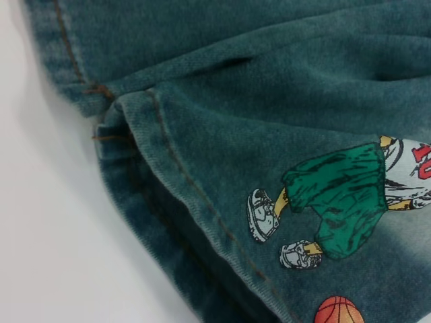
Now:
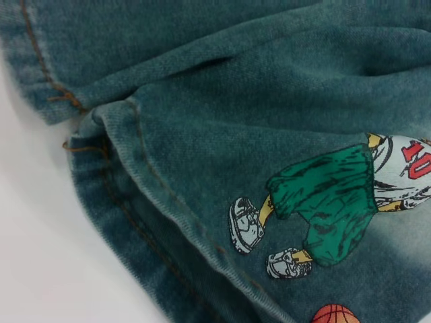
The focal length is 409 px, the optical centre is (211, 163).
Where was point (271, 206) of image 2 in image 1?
[286, 199]
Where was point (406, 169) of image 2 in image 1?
[416, 169]
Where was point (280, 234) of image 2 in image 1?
[293, 227]
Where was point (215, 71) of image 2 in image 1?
[235, 70]
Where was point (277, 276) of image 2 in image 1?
[289, 266]
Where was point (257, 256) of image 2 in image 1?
[272, 246]
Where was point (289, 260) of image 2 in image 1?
[301, 252]
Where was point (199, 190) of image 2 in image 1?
[218, 181]
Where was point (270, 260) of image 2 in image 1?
[283, 250]
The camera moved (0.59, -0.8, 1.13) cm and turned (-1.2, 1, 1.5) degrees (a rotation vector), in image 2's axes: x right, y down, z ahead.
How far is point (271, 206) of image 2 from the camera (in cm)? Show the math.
Same point in image 1: (286, 199)
Lens distortion: small
Without the rotation = (286, 199) rotated by (1.2, -1, -1.5) degrees = (279, 188)
Shift in y = 188 - 206 = -18 px
Pixels from centre = 188 - 163 = 25 px
Depth = (focal length * move down - pixels from centre * move ahead) / shift = (409 * (-0.8) - 25 * 1.13) / (-18) = (-327.2 - 28.25) / (-18) = -355.45 / (-18) = 19.7 cm
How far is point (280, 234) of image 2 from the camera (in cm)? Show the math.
Same point in image 1: (293, 227)
Lens distortion: small
Without the rotation = (293, 227) rotated by (1.2, -1, -1.5) degrees = (287, 216)
Shift in y = 216 - 234 = -18 px
Pixels from centre = 216 - 163 = 53 px
Depth = (focal length * move down - pixels from centre * move ahead) / shift = (409 * (-0.8) - 53 * 1.13) / (-18) = (-327.2 - 59.89) / (-18) = -387.09 / (-18) = 21.5 cm
